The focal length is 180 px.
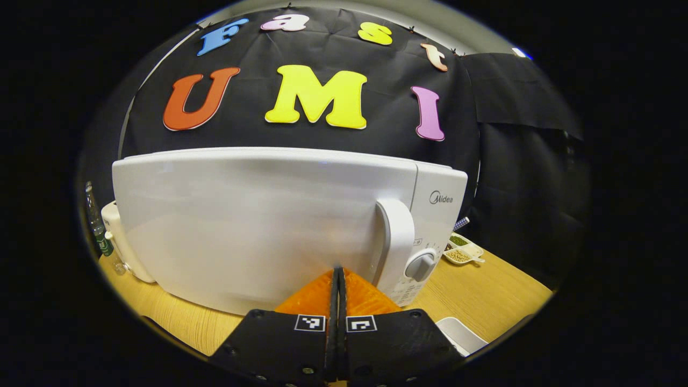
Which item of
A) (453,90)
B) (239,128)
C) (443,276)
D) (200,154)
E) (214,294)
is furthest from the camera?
(453,90)

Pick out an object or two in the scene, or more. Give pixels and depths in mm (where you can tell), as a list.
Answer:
- cream-coloured appliance (121, 242)
- glossy white microwave oven (258, 226): 105 mm
- clear plastic bottle (95, 223)
- round grey dial (422, 264): 137 mm
- light wooden table (494, 293)

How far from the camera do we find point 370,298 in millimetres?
88

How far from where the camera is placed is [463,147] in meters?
0.633

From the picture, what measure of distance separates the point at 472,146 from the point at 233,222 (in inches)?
37.58

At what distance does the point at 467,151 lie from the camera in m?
0.642

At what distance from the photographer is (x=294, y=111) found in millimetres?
469

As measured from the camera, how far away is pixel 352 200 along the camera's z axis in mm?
112

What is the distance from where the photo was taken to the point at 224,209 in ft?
0.318

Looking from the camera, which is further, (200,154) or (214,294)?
(214,294)

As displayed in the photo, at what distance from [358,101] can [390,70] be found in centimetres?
27.4

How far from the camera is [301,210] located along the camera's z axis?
4.24 inches

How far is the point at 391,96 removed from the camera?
1.793 ft

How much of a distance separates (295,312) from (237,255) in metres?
0.069

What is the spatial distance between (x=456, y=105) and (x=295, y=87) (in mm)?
734

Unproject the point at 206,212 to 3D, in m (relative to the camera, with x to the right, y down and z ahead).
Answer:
(-0.096, 0.013, 0.094)

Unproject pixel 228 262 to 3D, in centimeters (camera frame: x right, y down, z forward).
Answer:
(-9.2, 6.1, 10.8)

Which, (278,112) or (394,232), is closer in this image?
(394,232)
